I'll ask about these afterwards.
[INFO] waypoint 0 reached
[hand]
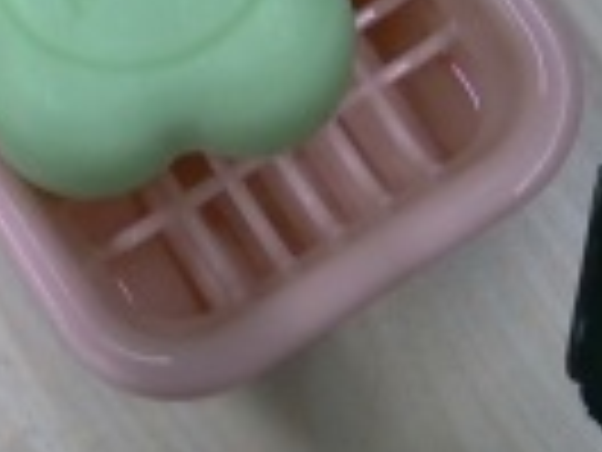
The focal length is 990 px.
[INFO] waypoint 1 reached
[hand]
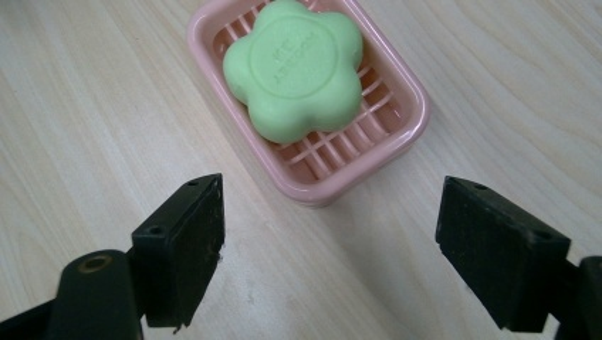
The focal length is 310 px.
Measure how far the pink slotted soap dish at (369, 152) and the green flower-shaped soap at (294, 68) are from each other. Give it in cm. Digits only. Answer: 5.1
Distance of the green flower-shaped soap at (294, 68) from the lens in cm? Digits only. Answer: 13.2
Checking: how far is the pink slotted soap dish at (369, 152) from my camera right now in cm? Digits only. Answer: 14.5
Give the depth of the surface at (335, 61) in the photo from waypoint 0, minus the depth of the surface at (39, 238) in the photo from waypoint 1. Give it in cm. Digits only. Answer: -6.1
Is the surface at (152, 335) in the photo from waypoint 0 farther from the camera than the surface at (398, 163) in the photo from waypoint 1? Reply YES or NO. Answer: NO
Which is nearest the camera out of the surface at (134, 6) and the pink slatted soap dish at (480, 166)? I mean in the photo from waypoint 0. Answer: surface at (134, 6)
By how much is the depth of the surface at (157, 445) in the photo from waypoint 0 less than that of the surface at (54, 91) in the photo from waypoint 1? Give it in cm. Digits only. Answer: 3.4
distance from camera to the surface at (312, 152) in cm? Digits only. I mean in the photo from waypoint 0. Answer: 16.2
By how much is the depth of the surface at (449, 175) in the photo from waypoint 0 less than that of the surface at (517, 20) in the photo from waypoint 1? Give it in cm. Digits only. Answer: 2.9
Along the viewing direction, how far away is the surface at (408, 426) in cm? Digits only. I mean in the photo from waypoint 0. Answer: 17.4
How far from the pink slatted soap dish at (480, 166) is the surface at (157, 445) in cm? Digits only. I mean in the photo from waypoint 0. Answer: 7.2
